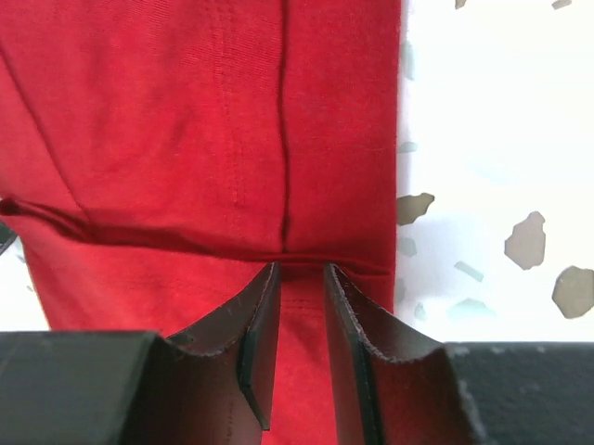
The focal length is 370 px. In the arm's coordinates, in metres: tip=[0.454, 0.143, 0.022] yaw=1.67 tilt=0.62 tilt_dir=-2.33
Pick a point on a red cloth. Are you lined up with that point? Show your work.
Red cloth: at (190, 143)
Where the gripper would land if it went straight down: (301, 271)
Error right in the image ≈ -0.050 m
Error up in the image ≈ 0.048 m
Image right, in the arm's axes = (cos(yaw), sin(yaw)) = (cos(1.67), sin(1.67)) = (-0.099, 0.995)
Image up, in the arm's axes = (-sin(yaw), cos(yaw)) = (-0.995, -0.099)
Move = error right × image right + error up × image up = -0.050 × (-0.099, 0.995) + 0.048 × (-0.995, -0.099) = (-0.043, -0.055) m
Target = tip + move = (0.454, 0.143) + (-0.043, -0.055) = (0.411, 0.088) m
Distance to move = √((-0.043)² + (-0.055)²) = 0.070 m
Lined up (within 0.02 m)? 0.070 ≥ 0.02, so no
